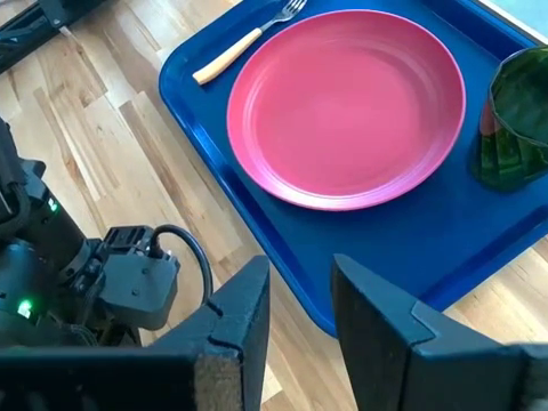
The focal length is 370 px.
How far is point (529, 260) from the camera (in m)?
0.339
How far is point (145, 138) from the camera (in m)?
0.494
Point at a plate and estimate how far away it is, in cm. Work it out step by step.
Pixel: (346, 114)
Edge pixels: (228, 110), (464, 110)
Apparent size = 464 - 228 = 236 px
True size ~ 25.0 cm
Depth = focal length * true size / apparent size = 370 * 25.0 / 236 = 39.2 cm
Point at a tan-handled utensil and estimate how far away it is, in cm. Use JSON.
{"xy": [222, 62], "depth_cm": 48.9}
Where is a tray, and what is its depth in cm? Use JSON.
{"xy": [435, 239], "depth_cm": 36.4}
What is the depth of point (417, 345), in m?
0.059
